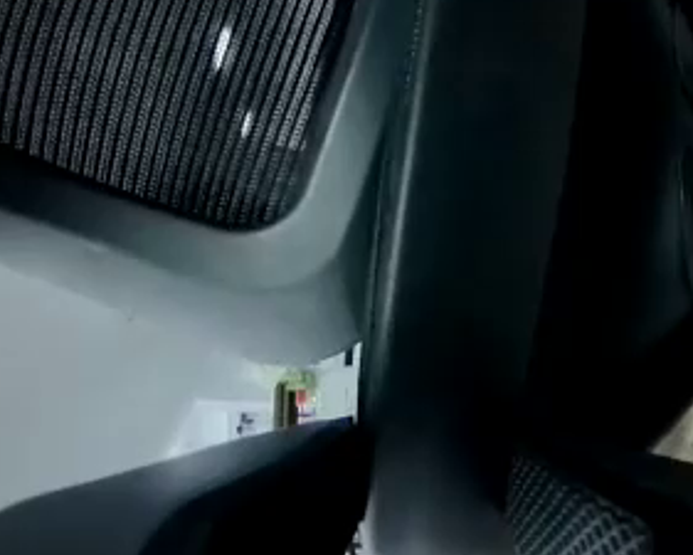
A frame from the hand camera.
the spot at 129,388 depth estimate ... 146.7 inches
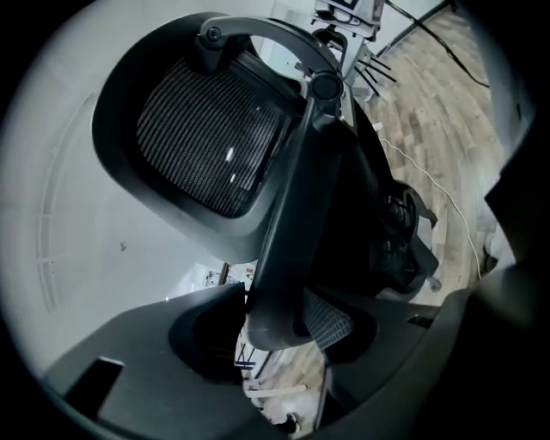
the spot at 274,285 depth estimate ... 3.9 inches
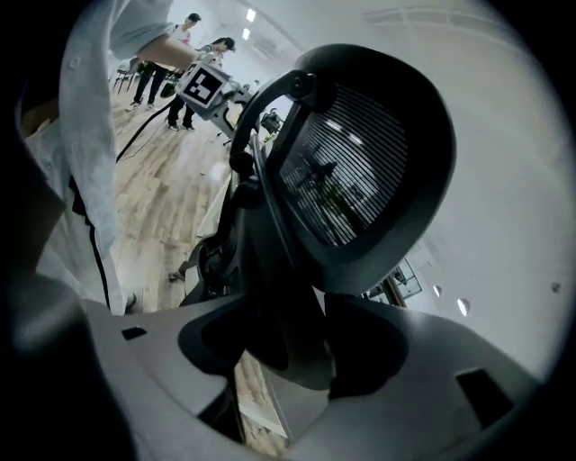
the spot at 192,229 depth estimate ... 39.8 inches
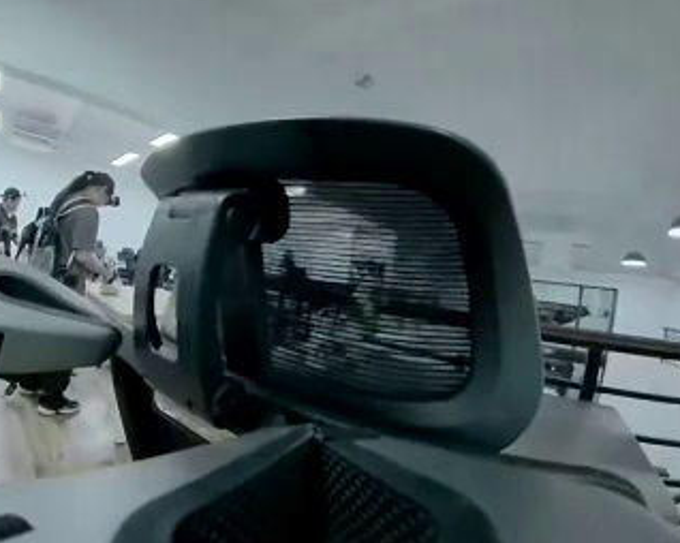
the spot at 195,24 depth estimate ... 82.7 inches
